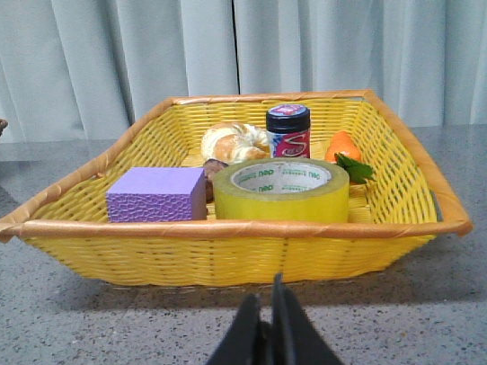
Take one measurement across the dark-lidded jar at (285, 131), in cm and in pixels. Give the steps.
Actual size ≈ 4.4 cm
Opposite edges: (267, 131), (309, 131)
Size in the image = 309 - 267 = 42 px
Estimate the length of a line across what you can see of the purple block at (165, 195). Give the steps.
Actual size ≈ 7.4 cm
Opposite edges: (106, 195), (205, 195)
Size in the image = 205 - 106 = 99 px
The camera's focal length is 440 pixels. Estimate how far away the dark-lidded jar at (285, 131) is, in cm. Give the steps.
Depth = focal length · actual size / size in the image = 440 · 4.4 / 42 = 46.1 cm
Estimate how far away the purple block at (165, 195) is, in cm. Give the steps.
Depth = focal length · actual size / size in the image = 440 · 7.4 / 99 = 32.9 cm
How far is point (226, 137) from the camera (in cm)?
51.2
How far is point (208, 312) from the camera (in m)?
0.291
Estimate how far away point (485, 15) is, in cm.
66.8
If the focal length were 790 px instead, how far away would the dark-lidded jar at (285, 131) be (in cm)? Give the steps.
Depth = focal length · actual size / size in the image = 790 · 4.4 / 42 = 82.8 cm
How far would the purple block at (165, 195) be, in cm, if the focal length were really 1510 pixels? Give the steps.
Depth = focal length · actual size / size in the image = 1510 · 7.4 / 99 = 112.9 cm
